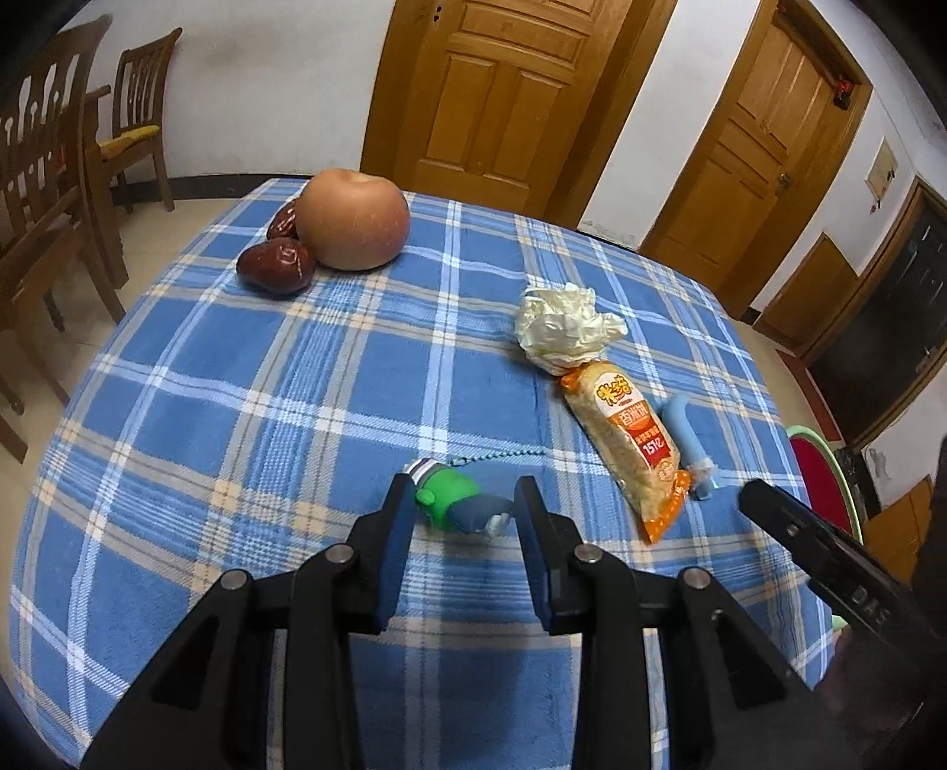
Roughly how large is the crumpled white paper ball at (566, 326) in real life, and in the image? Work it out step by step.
Physical size ≈ 5.2 cm
Opposite edges: (531, 284), (593, 359)
Size in pixels = √((593 - 531)² + (359 - 284)²) = 97 px
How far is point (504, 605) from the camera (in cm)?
12.5
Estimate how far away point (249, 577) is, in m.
0.062
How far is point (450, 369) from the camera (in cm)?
19.2
